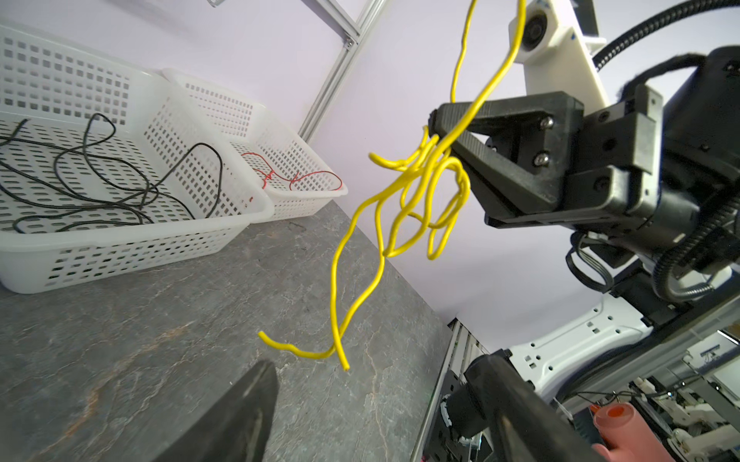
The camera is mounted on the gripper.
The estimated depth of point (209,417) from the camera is 2.7 in.
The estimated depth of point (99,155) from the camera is 14.9 in.
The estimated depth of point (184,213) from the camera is 15.7 in.
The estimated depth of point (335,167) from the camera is 34.0 in.
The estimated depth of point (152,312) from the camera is 11.3 in.
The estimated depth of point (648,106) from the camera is 5.2 in.
